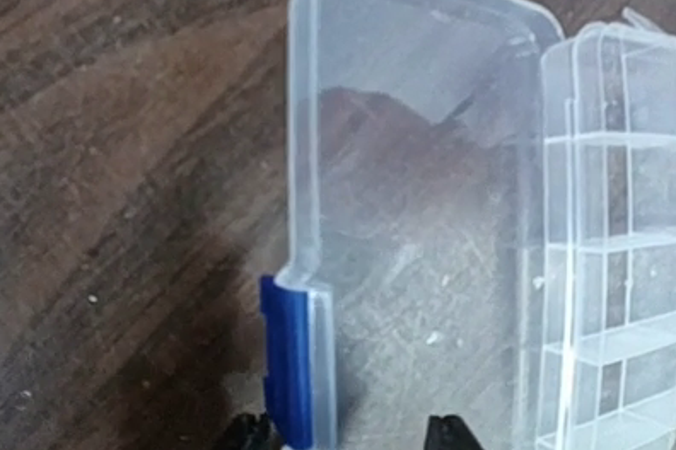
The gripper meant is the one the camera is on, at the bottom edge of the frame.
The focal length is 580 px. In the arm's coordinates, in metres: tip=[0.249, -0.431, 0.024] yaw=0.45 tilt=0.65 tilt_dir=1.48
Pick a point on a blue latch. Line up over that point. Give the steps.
Blue latch: pixel (287, 384)
Going straight down, the gripper lands at: (323, 418)
Error right in the picture: about -0.010 m
Error up in the picture: about 0.013 m
Picture right, in the arm's axes = (cos(yaw), sin(yaw)) = (cos(0.45), sin(0.45)) = (0.900, 0.435)
Picture up, in the arm's axes = (-sin(yaw), cos(yaw)) = (-0.435, 0.900)
Move = error right * picture right + error up * picture up = -0.010 * (0.900, 0.435) + 0.013 * (-0.435, 0.900) = (-0.015, 0.007) m
New position = tip + move = (0.249, -0.431) + (-0.015, 0.007) = (0.234, -0.424) m
Length of the move = sqrt((-0.015)^2 + 0.007^2) = 0.017 m
Lined up to begin with (within 0.02 m)? 0.017 < 0.02, so yes
